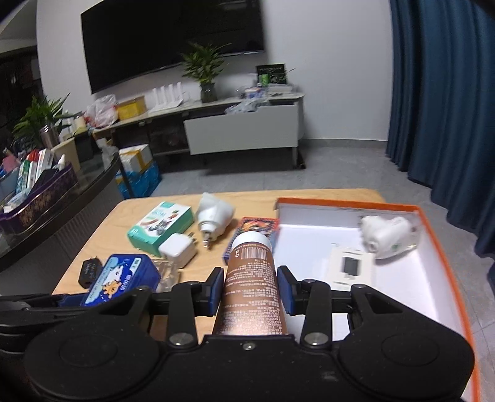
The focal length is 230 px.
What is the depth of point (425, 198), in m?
1.03
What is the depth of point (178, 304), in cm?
7.8
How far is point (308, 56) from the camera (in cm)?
123.9
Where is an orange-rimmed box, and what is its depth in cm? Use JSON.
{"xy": [407, 293], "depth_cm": 22.9}
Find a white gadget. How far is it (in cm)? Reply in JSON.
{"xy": [387, 237], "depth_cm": 25.3}
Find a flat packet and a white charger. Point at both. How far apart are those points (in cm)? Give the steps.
Flat packet: at (350, 267), depth ≈ 24.5 cm
White charger: at (178, 249), depth ≈ 30.7 cm
Gap across the image ≈ 21.5 cm
Depth gap = 30.7 - 24.5 = 6.2 cm
Straight-line distance = √(gap across the image² + depth gap²) = √(21.5² + 6.2²) = 22.4 cm
